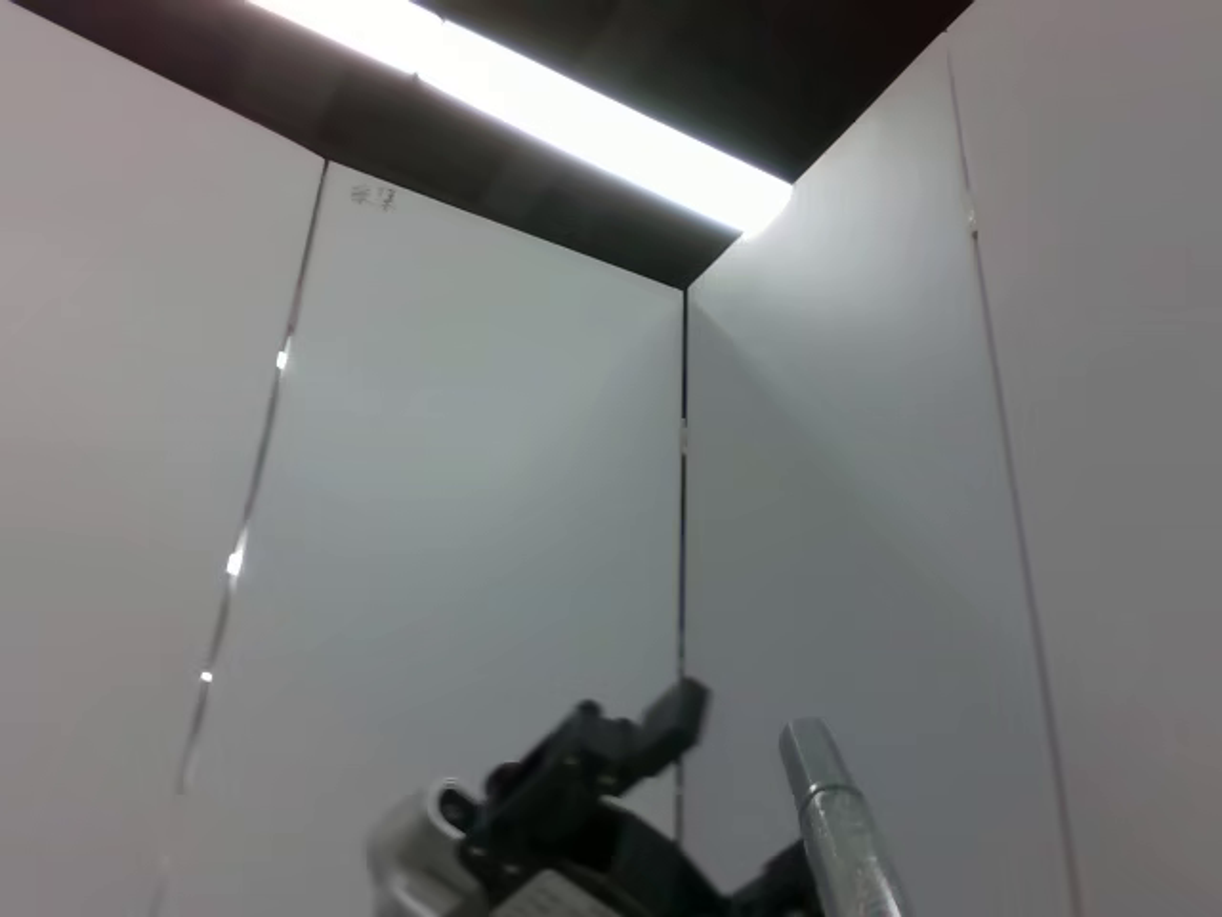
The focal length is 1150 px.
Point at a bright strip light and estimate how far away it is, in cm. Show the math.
Position in the image: (575, 134)
Opposite edges: (506, 126), (536, 64)
Size in pixels = √((536 - 506)² + (126 - 64)²) = 69 px
Actual size ≈ 16.7 cm
Distance from the camera = focal length × actual size / size in pixels = 1150 × 16.7 / 69 = 278.3 cm
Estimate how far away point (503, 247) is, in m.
1.292
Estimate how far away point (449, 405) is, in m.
1.124
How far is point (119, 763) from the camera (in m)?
0.810
